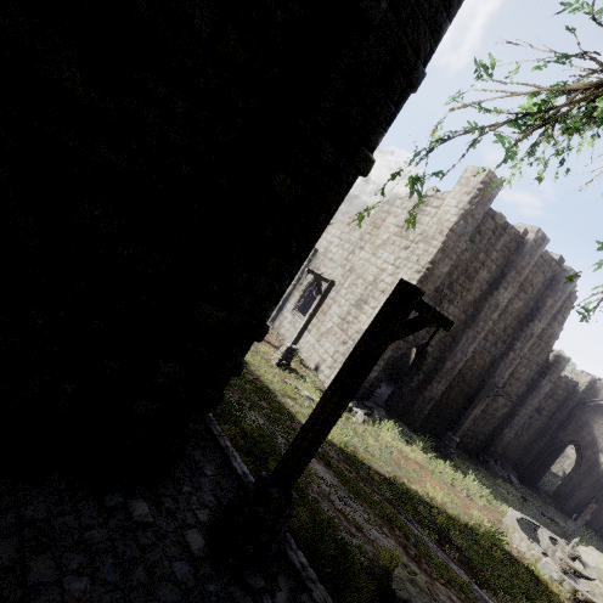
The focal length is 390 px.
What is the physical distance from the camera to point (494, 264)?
776 inches

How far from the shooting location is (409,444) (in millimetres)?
18571

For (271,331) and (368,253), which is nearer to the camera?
(368,253)

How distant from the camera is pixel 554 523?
21.0m

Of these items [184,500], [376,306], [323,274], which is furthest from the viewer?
[323,274]

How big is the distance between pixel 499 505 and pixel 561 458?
3813cm

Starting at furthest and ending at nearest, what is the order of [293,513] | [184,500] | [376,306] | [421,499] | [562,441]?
[562,441] > [376,306] > [421,499] > [293,513] > [184,500]

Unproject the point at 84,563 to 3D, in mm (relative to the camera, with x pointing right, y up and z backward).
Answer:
(-2553, -3093, -4516)

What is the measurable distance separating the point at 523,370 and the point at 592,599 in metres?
14.2

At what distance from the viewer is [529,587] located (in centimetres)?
1152

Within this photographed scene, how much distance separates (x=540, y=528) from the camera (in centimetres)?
1491

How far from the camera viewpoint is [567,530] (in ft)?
59.6

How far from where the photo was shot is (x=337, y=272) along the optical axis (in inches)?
917

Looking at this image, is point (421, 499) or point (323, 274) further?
point (323, 274)

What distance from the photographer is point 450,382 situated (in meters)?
21.9

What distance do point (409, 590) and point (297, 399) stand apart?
8.21 metres

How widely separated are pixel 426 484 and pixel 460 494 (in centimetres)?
239

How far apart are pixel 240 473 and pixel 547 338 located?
77.3ft

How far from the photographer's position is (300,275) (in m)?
26.0

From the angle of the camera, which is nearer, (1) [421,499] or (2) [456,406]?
(1) [421,499]

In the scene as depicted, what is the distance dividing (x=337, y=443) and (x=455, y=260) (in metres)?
10.5

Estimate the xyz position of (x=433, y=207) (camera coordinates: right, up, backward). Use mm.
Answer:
(6445, 4569, -19035)

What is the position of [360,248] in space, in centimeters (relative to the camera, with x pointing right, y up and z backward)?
(342, 302, -2244)
